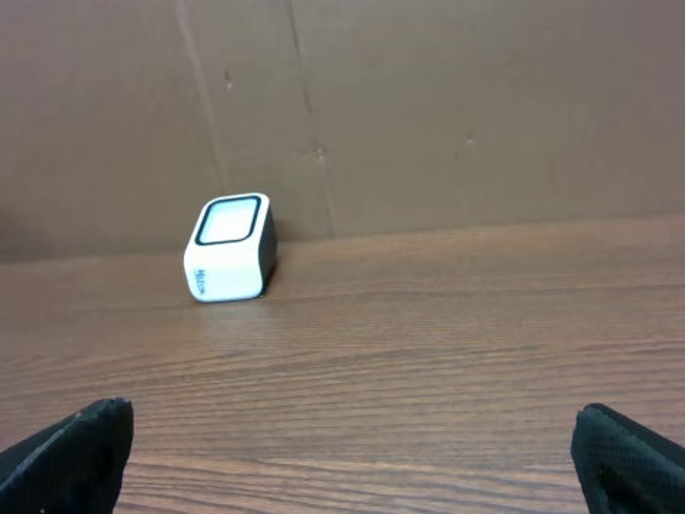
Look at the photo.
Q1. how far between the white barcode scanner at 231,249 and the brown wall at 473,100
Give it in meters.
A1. 0.322

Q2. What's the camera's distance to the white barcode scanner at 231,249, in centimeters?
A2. 51.5

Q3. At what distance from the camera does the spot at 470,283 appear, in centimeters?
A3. 47.9

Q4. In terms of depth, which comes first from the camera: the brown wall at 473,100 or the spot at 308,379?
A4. spot at 308,379

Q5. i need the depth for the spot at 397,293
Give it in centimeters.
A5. 48.8

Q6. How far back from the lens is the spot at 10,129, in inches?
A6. 27.0

